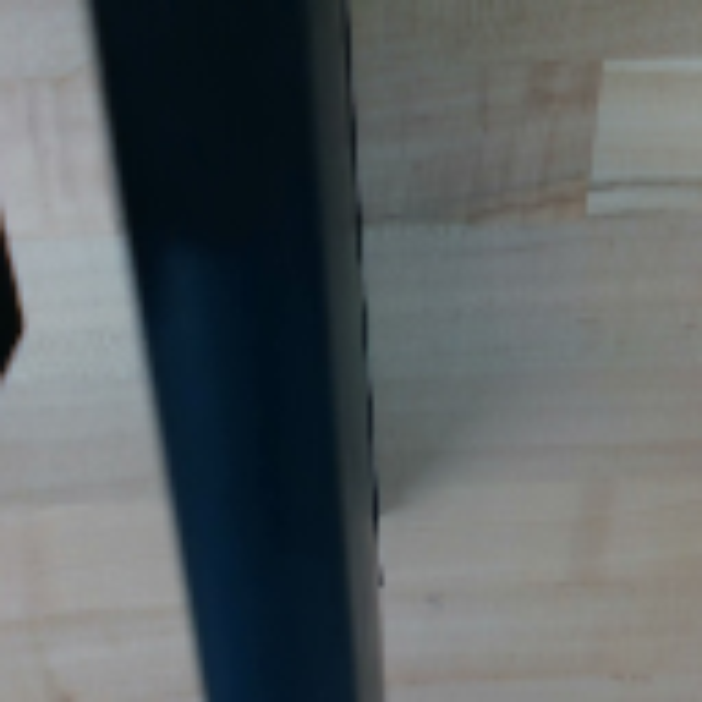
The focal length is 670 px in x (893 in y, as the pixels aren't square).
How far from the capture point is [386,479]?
231 millimetres

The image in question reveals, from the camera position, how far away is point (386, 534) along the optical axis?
240 millimetres

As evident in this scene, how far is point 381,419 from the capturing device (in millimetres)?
224

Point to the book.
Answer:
(233,359)
